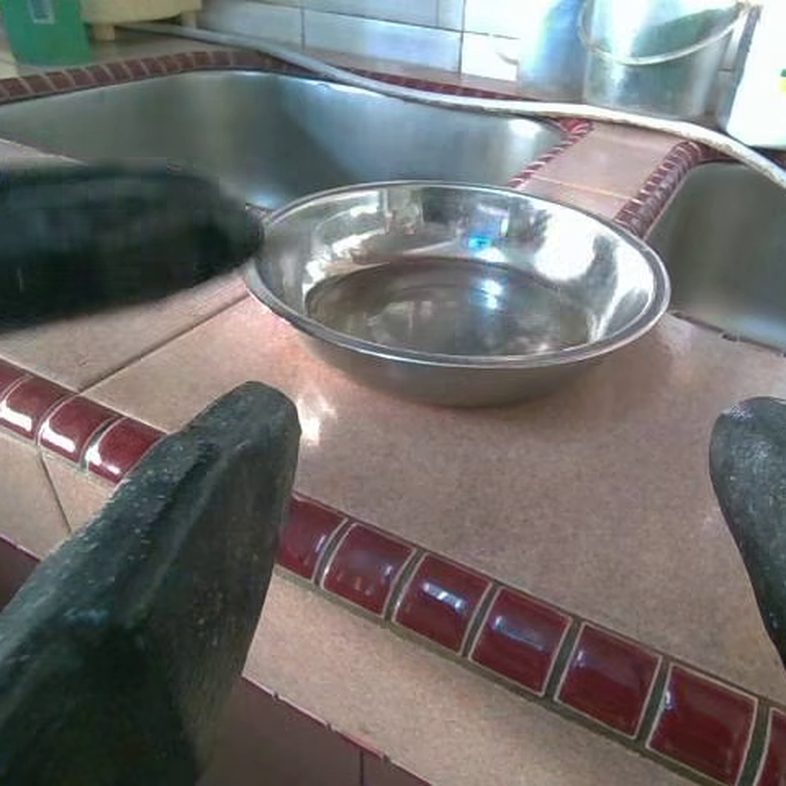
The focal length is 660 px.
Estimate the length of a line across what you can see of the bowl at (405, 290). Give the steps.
Actual span ≈ 12.9 cm
Edges: (247, 277), (662, 312)
Span in pixels = √((662 − 247)² + (312 − 277)²) = 416 px
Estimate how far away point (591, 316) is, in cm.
24.8
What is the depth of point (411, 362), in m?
0.175
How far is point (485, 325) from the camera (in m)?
0.249
